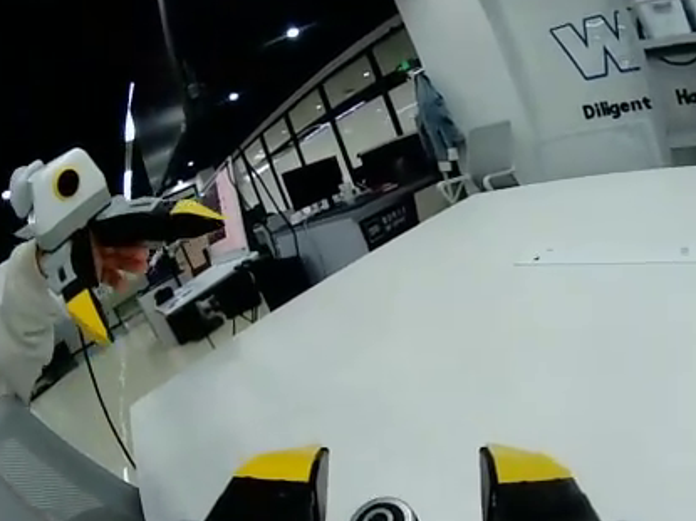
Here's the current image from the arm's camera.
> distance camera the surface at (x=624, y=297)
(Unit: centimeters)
28.1 centimeters
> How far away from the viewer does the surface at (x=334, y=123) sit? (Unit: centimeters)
449.3 centimeters
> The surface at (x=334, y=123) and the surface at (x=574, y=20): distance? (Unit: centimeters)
331.4 centimeters
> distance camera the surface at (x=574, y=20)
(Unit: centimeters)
162.9 centimeters
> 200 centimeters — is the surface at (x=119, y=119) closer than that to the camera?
no
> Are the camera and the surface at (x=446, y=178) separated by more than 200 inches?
no
